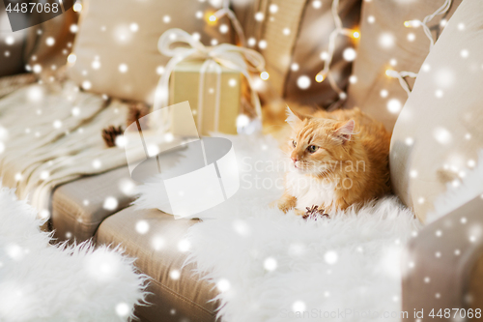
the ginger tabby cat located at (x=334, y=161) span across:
0.29 metres
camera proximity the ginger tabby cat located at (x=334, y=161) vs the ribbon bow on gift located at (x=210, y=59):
the ginger tabby cat
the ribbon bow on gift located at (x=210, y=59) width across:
0.27 metres
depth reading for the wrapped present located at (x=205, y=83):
1.45 metres
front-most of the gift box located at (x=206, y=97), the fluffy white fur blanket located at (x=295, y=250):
the fluffy white fur blanket
